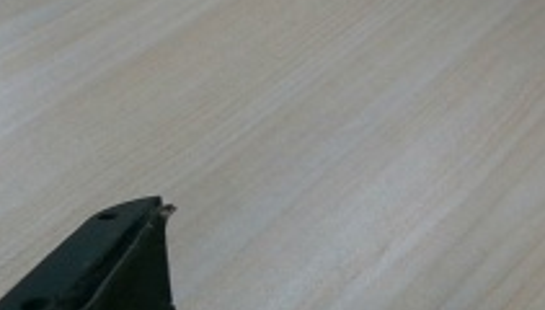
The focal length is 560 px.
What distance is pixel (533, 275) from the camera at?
Approx. 13.8 centimetres
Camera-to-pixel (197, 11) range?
Approx. 21.0 centimetres
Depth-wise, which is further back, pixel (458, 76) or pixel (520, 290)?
Pixel (458, 76)
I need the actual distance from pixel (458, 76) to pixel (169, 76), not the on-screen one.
Approx. 9.6 centimetres
